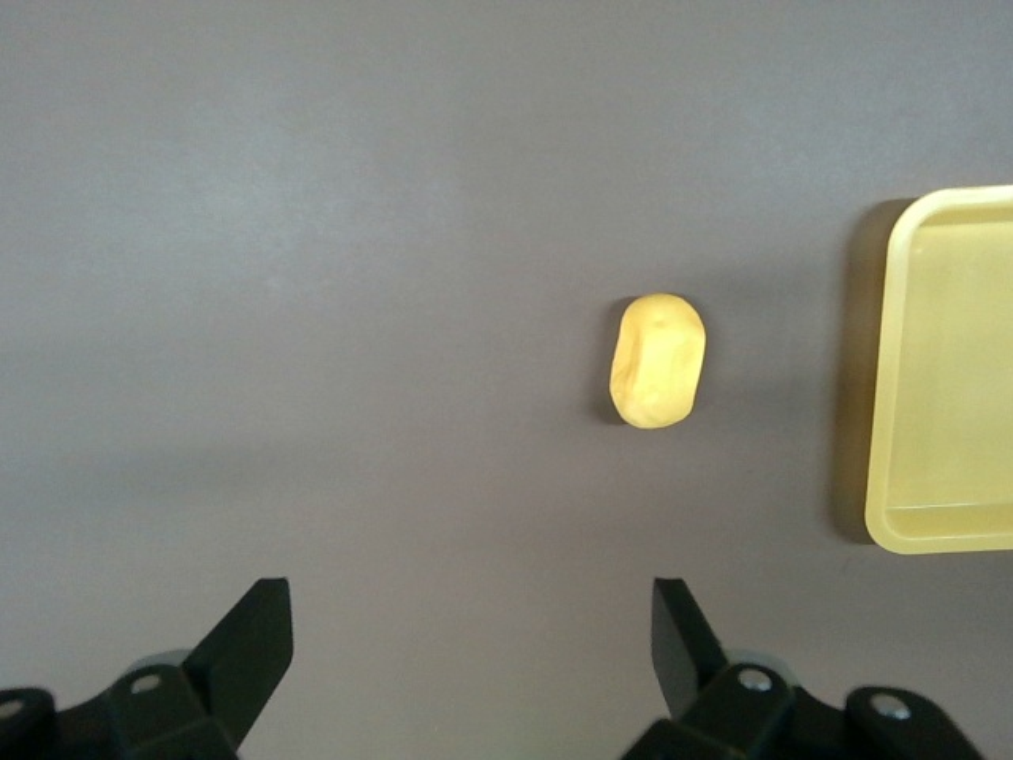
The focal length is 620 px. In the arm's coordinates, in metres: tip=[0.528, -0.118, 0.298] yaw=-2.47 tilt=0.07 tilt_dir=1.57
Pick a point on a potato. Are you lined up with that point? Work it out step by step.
Potato: at (659, 363)
Spot straight below the gripper: (516, 411)
Error right in the picture ≈ 0.100 m
Error up in the picture ≈ 0.038 m
Picture right, in the arm's axes = (cos(yaw), sin(yaw)) = (cos(-2.47), sin(-2.47)) = (-0.783, -0.622)
Picture up, in the arm's axes = (-sin(yaw), cos(yaw)) = (0.622, -0.783)
Move = error right * picture right + error up * picture up = 0.100 * (-0.783, -0.622) + 0.038 * (0.622, -0.783) = (-0.055, -0.092) m
Target = tip + move = (0.528, -0.118) + (-0.055, -0.092) = (0.473, -0.210) m
Length of the move = sqrt((-0.055)^2 + (-0.092)^2) = 0.107 m
Lined up (within 0.02 m)? 0.107 >= 0.02, so no
